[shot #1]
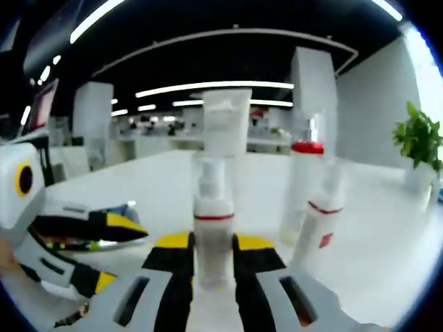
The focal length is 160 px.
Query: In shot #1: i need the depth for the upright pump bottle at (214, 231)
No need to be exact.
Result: 0.1 m
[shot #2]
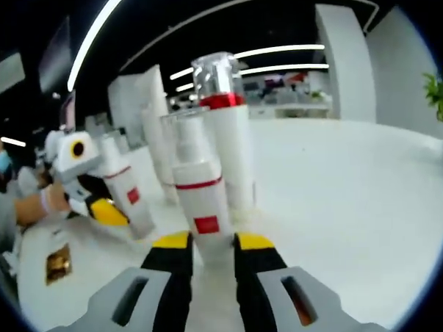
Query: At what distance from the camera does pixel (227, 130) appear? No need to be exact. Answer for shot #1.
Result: 0.2 m
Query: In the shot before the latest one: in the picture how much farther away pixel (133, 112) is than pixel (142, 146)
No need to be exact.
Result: 1.5 m
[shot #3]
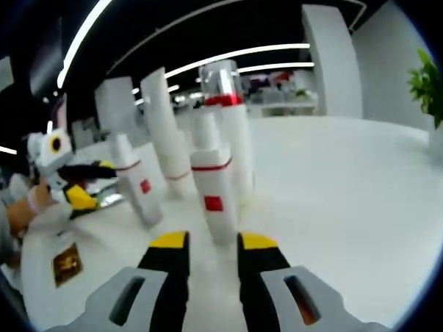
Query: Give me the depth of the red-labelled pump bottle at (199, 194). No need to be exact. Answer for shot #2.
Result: 0.1 m
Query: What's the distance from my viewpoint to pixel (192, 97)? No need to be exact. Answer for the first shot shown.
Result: 4.3 m
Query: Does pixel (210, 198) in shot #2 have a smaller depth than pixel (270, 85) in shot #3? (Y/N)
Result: Y
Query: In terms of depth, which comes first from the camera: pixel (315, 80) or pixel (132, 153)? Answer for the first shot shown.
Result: pixel (315, 80)
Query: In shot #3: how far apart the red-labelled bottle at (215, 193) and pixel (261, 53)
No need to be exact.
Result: 5.1 m
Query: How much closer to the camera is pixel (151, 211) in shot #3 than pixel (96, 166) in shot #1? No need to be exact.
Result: 2.4 m
